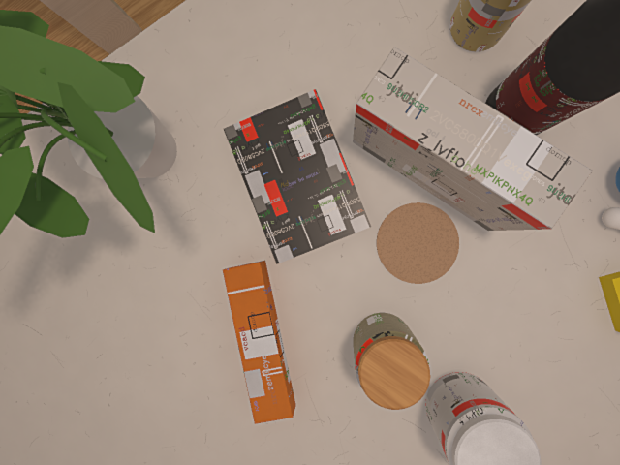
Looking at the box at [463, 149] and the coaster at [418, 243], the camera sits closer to the box.
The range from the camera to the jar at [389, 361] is 15.0 in.
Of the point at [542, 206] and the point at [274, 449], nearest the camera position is the point at [542, 206].
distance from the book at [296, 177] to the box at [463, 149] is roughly 8.5 in
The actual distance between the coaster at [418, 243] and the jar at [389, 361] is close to 6.7 in.
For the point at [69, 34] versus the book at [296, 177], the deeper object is the point at [69, 34].
